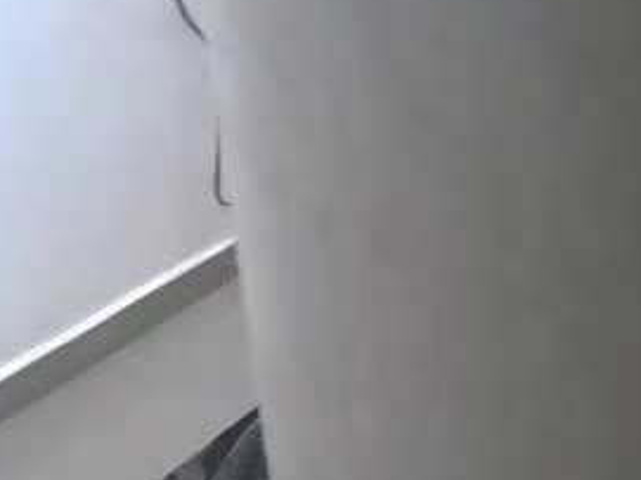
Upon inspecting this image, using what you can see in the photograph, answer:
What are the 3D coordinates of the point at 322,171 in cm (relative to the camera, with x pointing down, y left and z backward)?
(-0.3, 0.0, -4.9)

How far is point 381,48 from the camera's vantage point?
4.5 centimetres

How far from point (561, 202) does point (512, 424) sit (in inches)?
0.51

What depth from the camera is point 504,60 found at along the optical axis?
0.043 metres

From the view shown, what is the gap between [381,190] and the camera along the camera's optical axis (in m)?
0.048

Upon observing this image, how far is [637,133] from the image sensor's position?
42 mm

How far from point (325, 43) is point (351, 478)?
0.025m

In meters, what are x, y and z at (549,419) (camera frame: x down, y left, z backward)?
(0.010, -0.012, -0.049)

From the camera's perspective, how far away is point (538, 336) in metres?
0.048

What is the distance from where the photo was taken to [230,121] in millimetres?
53

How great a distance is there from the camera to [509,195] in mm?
45

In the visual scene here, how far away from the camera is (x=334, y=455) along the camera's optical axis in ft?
0.182

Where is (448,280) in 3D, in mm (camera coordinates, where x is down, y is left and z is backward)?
(2, -7, -48)

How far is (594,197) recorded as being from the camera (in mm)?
44
